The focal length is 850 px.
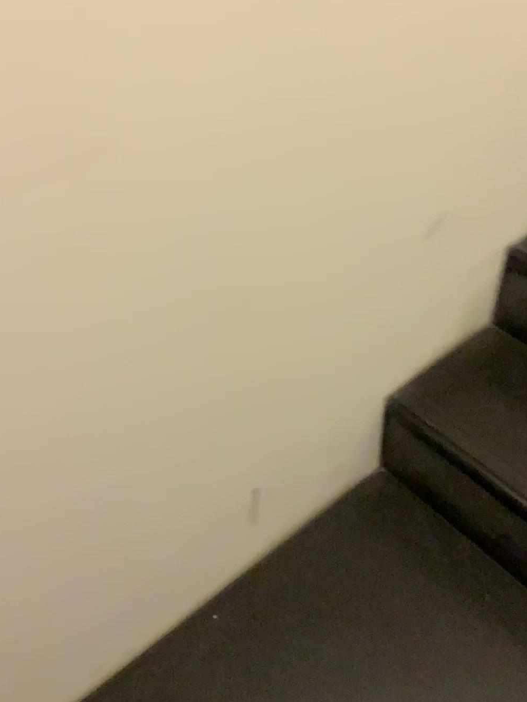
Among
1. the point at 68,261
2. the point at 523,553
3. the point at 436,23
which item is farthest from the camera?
the point at 523,553

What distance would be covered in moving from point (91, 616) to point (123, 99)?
2.33 feet

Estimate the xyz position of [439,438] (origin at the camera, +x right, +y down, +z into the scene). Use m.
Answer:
(0.28, 0.14, 1.33)

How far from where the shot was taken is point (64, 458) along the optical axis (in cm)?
93

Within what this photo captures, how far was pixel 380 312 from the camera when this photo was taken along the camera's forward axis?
1.22 m

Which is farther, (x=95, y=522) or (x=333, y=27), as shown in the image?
(x=95, y=522)

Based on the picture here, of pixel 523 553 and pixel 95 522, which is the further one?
pixel 523 553

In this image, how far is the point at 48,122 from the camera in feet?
2.24

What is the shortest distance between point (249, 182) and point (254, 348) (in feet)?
0.80

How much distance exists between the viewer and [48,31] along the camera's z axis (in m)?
0.64

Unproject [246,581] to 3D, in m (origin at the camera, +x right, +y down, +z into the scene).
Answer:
(-0.03, 0.36, 1.35)

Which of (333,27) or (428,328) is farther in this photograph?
(428,328)

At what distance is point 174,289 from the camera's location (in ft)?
2.94

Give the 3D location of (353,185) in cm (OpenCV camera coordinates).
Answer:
(11, -20, 101)

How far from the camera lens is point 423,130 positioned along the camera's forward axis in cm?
105

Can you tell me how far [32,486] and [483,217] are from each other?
0.77 m

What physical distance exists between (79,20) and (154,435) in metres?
0.51

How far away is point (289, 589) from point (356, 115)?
2.47 ft

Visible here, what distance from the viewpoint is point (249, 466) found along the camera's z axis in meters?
1.21

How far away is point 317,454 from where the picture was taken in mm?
1321

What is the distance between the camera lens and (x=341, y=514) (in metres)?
1.43

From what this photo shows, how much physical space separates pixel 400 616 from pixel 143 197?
810 mm

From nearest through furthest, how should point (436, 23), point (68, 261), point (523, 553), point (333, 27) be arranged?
point (68, 261) → point (333, 27) → point (436, 23) → point (523, 553)
